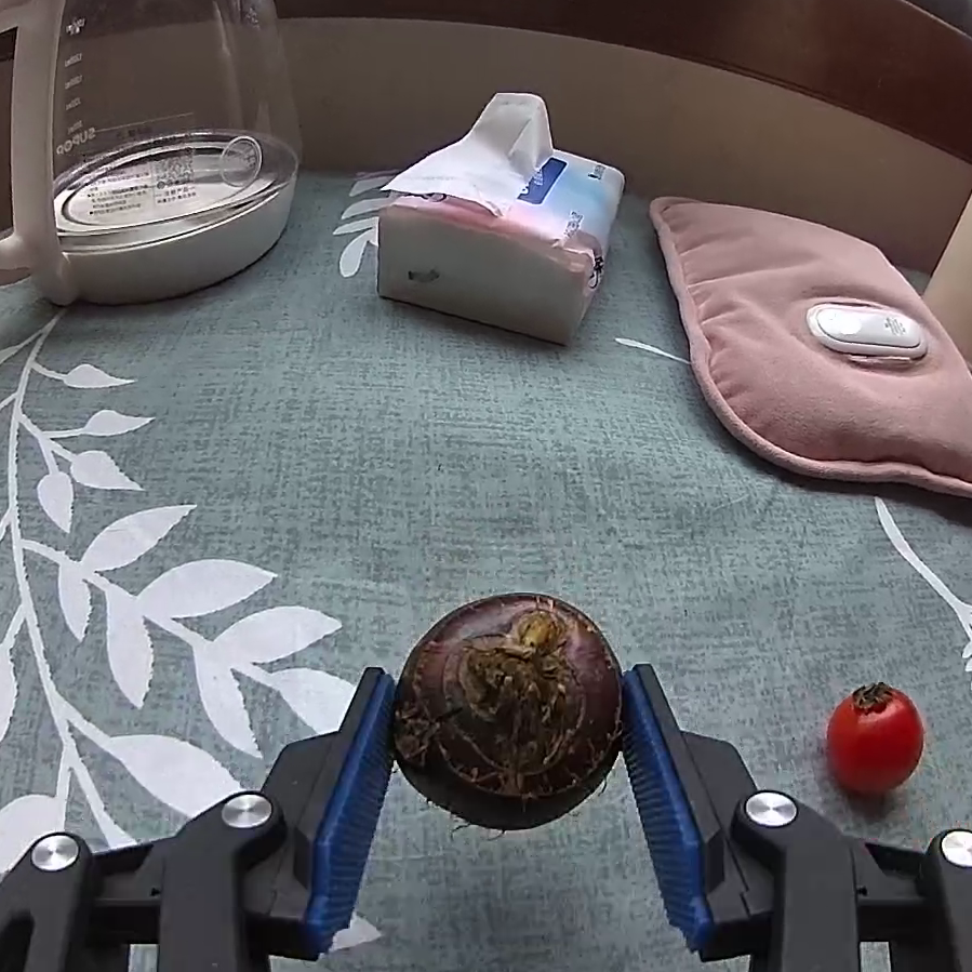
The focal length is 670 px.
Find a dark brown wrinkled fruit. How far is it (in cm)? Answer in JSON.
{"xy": [511, 690], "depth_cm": 10.5}
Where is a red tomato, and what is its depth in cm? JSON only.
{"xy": [871, 729], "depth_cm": 14.9}
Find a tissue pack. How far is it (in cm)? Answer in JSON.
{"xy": [523, 266], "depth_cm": 25.9}
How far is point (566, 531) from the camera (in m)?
0.205
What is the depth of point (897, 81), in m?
0.389
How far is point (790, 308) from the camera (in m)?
0.280
